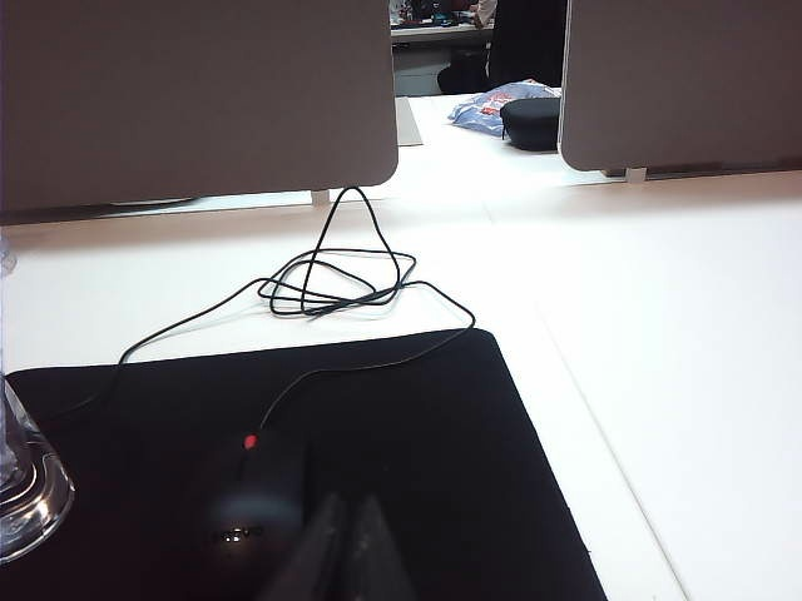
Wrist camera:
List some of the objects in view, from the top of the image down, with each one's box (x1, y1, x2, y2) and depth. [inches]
1. plastic bag: [449, 80, 560, 136]; 41.7 in
2. black case: [500, 98, 560, 152]; 34.3 in
3. black mouse pad: [0, 329, 605, 601]; 12.0 in
4. clear glass: [0, 374, 74, 565]; 10.9 in
5. black computer mouse: [184, 431, 305, 598]; 10.0 in

